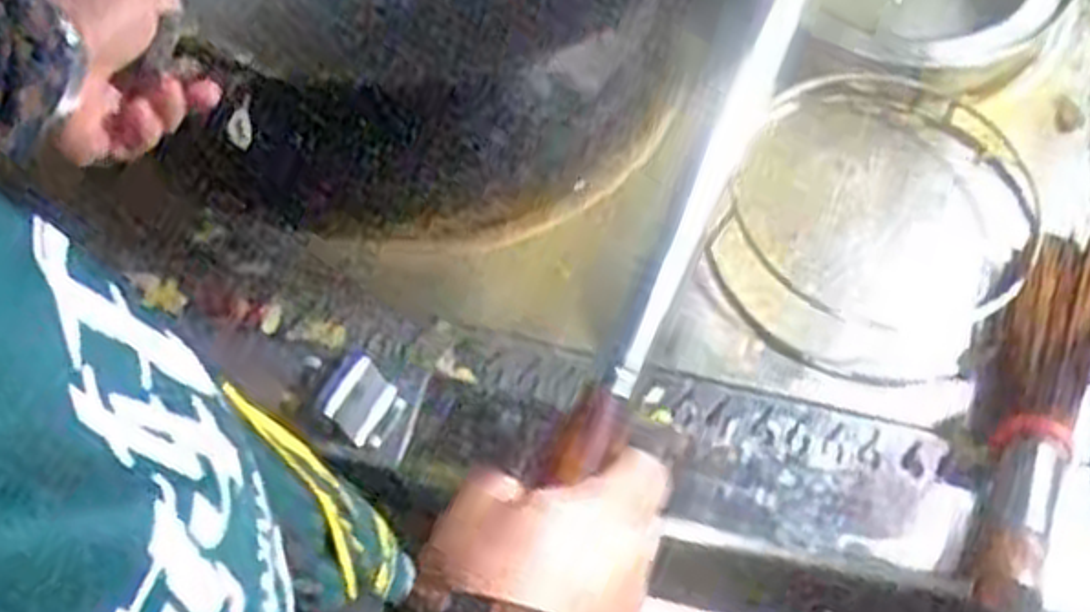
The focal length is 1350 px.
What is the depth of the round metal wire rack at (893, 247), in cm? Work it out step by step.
Edge pixels: (944, 96), (809, 367)
Real span ≈ 21.7 cm
Span in the image = √((944 - 809)² + (367 - 96)²) = 303 px
Depth = focal length × real span / span in the image = 1350 × 21.7 / 303 = 96.7 cm
